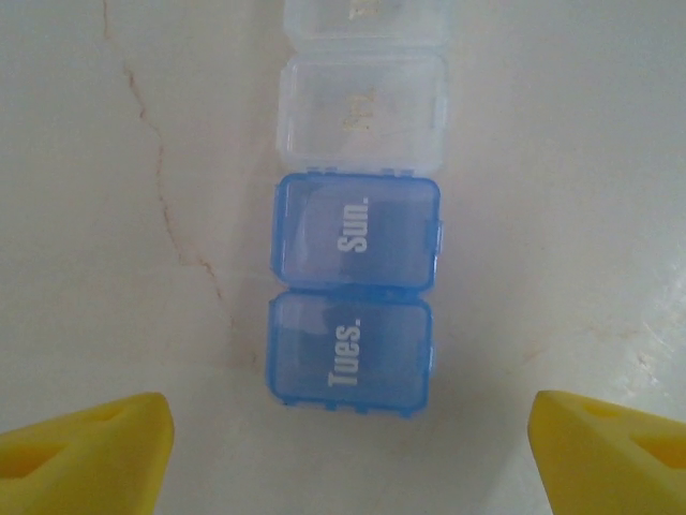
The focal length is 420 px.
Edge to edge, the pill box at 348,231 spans 2.7 cm.
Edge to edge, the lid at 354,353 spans 2.6 cm.
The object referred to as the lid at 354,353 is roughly 4.1 cm long.
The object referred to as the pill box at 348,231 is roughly 4.1 cm long.
